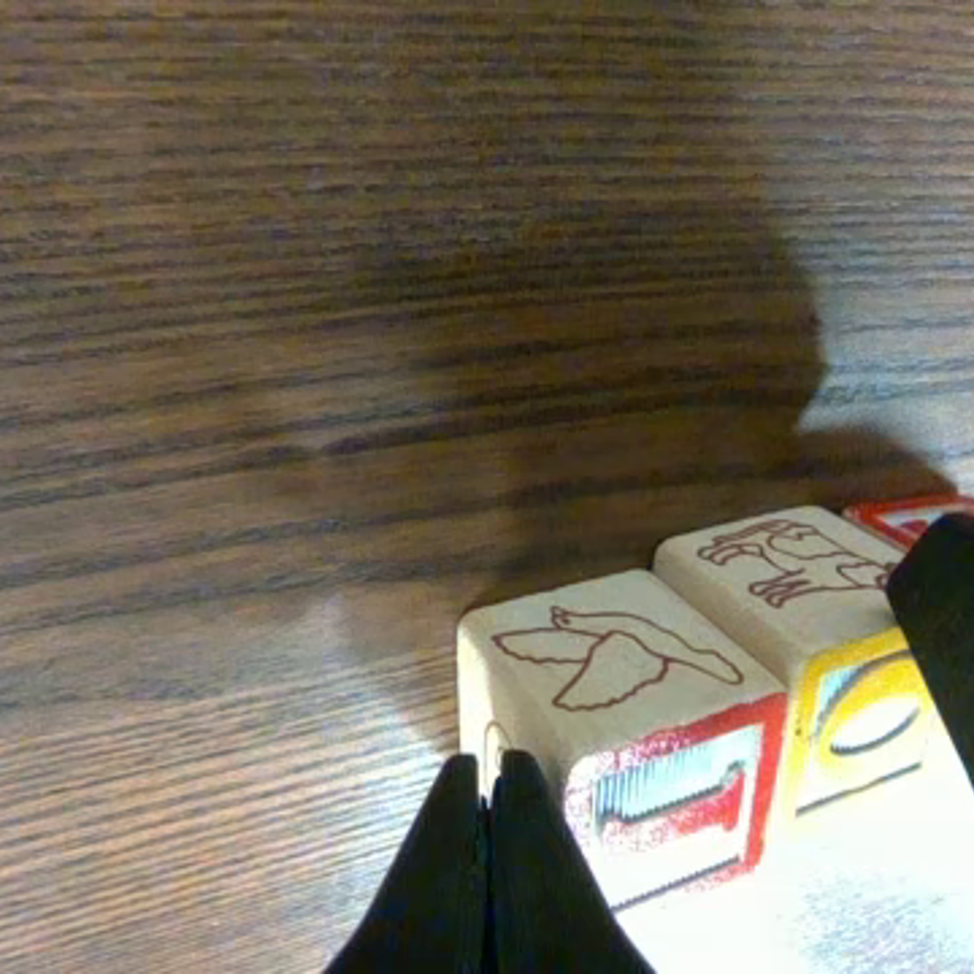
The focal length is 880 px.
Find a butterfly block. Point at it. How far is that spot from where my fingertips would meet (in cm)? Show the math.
Where the fingertips would meet: pixel (489, 800), depth ~ 9.5 cm
Butterfly block: pixel (607, 680), depth ~ 10.3 cm
Ahead = object depth - fingertip depth = 10.3 - 9.5 = 0.8 cm
Right of the fingertips ~ 1.4 cm
Down from the fingertips ~ -1.1 cm
Total distance = sqrt(ahead**2 + right**2 + down**2) = sqrt(0.8**2 + 1.4**2 + (-1.1)**2) = 2.0 cm
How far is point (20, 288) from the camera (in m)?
0.081
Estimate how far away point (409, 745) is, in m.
0.121
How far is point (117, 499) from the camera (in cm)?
9.2
